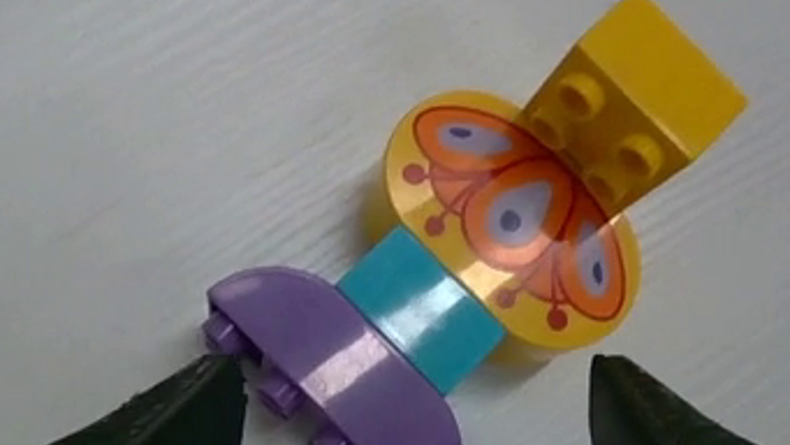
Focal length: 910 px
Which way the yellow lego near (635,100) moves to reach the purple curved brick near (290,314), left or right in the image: left.
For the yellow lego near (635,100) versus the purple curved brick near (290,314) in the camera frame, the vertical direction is up.
